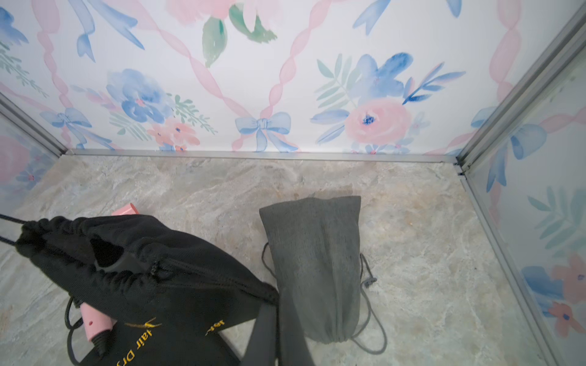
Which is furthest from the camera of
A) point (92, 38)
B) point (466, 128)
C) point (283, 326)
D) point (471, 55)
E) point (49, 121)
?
point (49, 121)

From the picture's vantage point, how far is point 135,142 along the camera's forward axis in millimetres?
569

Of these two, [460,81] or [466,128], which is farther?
[466,128]

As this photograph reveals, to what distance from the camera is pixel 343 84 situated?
395 millimetres

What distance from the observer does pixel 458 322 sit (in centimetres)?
34.4

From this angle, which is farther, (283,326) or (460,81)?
(460,81)

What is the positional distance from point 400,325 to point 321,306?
0.152 metres

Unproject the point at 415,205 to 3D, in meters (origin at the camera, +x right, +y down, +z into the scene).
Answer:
(0.312, 0.048, 0.470)

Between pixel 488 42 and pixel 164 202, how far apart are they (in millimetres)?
698

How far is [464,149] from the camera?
475mm

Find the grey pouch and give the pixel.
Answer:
(313, 253)

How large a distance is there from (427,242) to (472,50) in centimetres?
32.6

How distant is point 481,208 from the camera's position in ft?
1.514

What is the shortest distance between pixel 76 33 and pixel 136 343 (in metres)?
0.529

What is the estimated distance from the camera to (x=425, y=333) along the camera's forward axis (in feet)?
1.109

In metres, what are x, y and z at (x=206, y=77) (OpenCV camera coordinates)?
(-0.148, -0.198, 0.414)

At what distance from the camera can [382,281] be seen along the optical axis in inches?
15.16

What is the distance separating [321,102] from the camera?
42.8cm
